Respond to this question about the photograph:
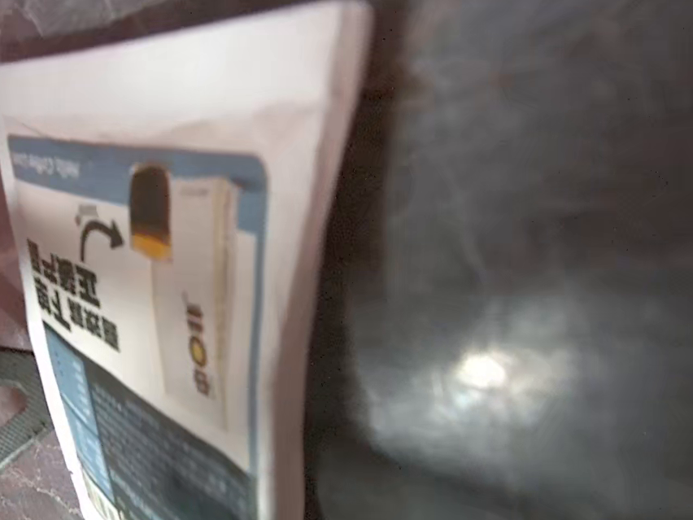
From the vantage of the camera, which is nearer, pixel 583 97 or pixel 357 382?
pixel 583 97

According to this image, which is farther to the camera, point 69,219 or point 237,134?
point 69,219

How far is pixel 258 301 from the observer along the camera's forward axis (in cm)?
7.2

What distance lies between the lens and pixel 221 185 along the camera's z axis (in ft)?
0.23

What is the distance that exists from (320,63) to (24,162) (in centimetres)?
7.4

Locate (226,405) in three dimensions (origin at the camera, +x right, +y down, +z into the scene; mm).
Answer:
(-18, 20, 80)

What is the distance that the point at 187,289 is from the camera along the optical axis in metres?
0.08

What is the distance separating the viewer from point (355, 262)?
0.08m

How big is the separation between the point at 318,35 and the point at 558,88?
24 mm

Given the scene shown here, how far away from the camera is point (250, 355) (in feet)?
0.25

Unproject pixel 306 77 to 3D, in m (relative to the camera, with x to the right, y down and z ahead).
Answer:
(-0.005, -0.019, 0.066)

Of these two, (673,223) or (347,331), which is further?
(347,331)

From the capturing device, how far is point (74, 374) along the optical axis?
0.362 ft

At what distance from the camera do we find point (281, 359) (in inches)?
2.95

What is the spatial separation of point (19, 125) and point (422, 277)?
0.09m

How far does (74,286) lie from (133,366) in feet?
0.07

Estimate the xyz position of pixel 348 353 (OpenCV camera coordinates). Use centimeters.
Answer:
(0.0, 1.2, 8.0)

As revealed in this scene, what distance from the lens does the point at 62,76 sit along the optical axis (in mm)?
91

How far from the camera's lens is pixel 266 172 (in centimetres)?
6.8

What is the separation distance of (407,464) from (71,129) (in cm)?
7.5

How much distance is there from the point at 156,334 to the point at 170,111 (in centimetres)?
3.3
